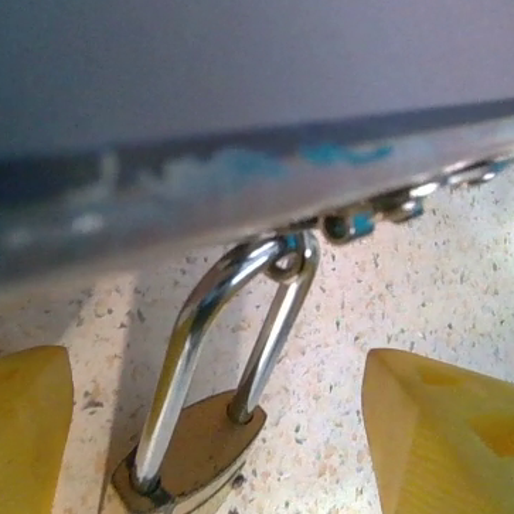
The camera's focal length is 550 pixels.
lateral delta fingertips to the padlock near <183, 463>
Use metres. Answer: Just about 0.006m left.
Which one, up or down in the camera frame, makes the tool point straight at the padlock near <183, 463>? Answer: Looks like down.
